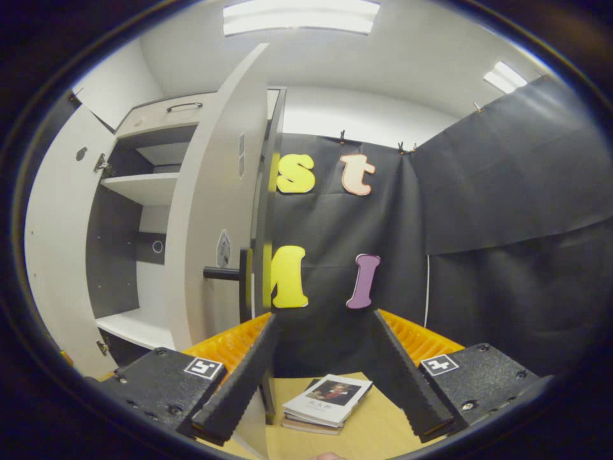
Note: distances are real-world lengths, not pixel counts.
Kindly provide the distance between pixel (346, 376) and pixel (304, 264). 0.646m
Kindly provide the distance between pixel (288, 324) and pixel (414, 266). 0.614m
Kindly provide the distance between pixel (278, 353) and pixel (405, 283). 0.660m
